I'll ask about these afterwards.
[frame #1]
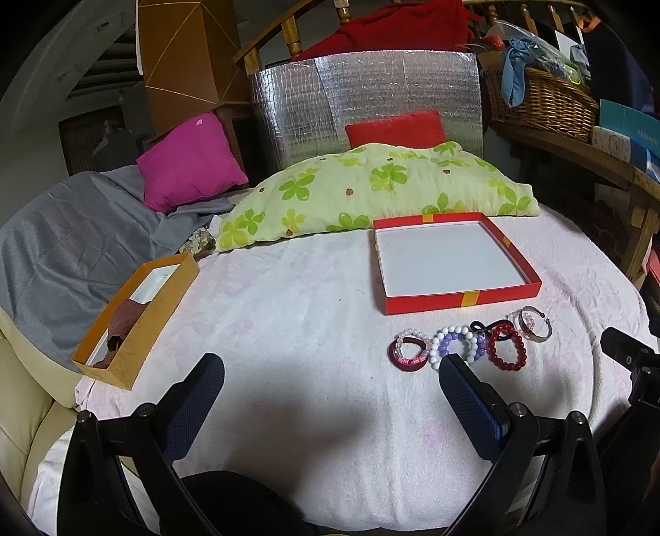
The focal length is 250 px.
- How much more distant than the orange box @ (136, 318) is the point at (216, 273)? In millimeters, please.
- 164mm.
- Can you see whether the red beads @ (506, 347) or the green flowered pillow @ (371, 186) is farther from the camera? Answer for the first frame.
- The green flowered pillow.
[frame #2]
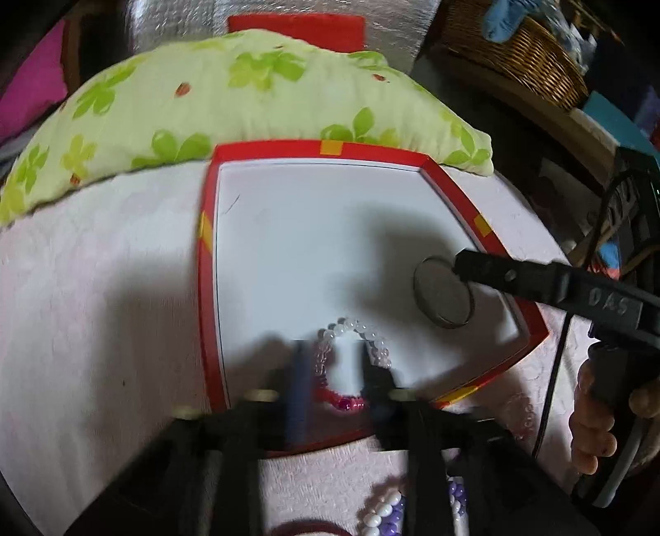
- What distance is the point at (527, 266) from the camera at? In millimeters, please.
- 93mm.
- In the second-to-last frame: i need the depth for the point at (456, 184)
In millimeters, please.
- 523mm.
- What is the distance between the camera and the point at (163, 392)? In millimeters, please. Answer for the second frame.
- 115mm.
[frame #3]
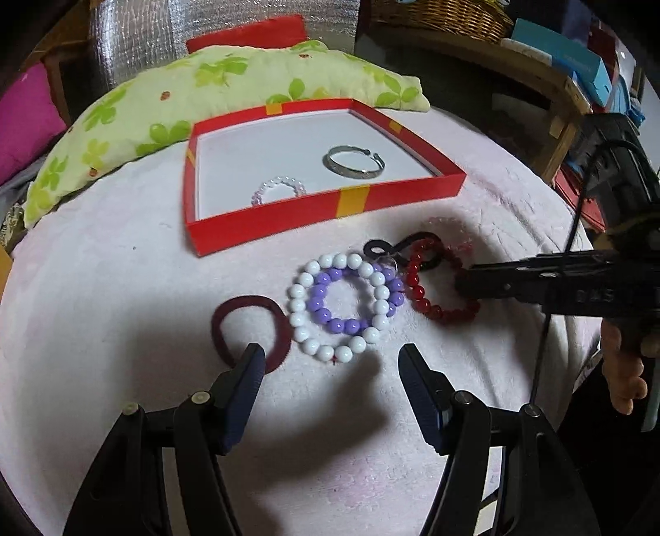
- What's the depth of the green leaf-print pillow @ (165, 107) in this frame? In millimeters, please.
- 262mm.
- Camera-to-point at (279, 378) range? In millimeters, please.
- 132mm.
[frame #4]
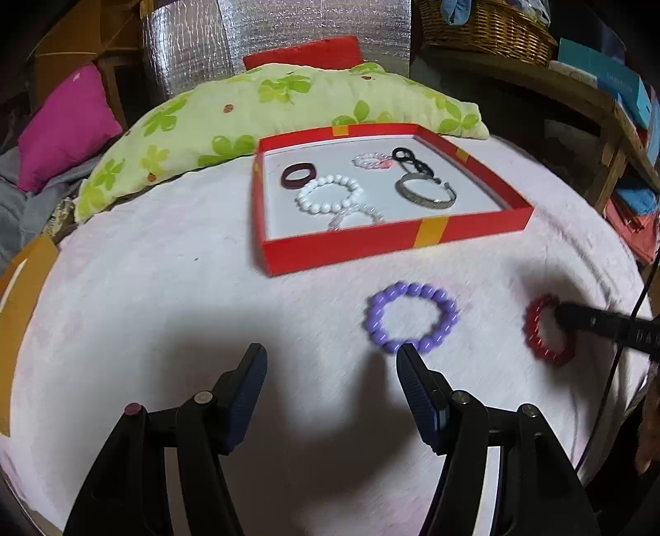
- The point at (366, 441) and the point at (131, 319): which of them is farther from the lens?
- The point at (131, 319).
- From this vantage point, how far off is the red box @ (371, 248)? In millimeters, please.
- 182mm.
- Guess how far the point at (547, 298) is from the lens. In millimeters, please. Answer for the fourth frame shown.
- 151mm.
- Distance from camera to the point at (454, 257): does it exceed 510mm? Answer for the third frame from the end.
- No.
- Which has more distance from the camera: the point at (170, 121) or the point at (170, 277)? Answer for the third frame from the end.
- The point at (170, 121).
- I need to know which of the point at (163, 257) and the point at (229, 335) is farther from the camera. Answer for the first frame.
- The point at (163, 257).
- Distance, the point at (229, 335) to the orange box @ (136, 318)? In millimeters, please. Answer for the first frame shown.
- 218mm.
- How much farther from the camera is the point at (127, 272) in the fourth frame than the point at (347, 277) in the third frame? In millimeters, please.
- 30mm.
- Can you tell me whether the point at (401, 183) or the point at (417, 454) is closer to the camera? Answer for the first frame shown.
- The point at (417, 454).
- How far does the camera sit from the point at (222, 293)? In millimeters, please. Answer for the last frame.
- 178mm.
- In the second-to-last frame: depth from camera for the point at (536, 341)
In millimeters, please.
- 151mm.
